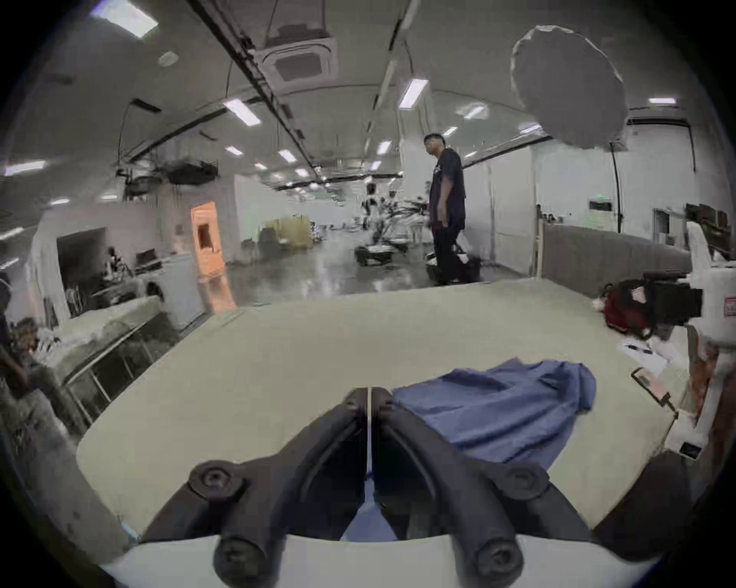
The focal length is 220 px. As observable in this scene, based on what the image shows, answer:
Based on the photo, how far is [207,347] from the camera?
0.68 m

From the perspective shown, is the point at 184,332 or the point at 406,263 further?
the point at 406,263

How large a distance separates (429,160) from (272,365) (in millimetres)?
6260

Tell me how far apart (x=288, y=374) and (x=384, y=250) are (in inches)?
135.66

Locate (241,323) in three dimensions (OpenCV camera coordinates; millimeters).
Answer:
(-575, 131, 878)

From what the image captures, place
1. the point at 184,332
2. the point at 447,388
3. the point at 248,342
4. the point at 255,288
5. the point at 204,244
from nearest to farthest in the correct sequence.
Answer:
the point at 447,388 < the point at 248,342 < the point at 184,332 < the point at 255,288 < the point at 204,244

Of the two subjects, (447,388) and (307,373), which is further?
(307,373)

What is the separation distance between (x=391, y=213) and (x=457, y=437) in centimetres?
385.3

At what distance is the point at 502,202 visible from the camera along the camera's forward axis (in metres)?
2.68

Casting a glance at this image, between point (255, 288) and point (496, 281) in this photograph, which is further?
point (255, 288)

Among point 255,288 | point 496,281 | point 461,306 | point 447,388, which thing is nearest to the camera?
point 447,388

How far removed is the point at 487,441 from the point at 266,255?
7.06 metres

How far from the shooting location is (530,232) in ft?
7.35

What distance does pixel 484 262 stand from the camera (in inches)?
132.35

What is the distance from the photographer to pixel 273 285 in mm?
3508

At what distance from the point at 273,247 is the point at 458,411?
691.5 cm

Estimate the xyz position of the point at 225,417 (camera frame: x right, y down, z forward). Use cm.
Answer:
(-32.5, 27.8, 37.4)

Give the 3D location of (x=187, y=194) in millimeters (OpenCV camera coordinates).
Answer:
(-6041, -3357, 5108)

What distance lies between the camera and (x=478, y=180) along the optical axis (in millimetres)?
3149

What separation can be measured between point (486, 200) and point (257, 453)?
3.99 meters

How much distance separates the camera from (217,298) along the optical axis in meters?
3.10

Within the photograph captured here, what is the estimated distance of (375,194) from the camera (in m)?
3.64

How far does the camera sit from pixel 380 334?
0.71 m
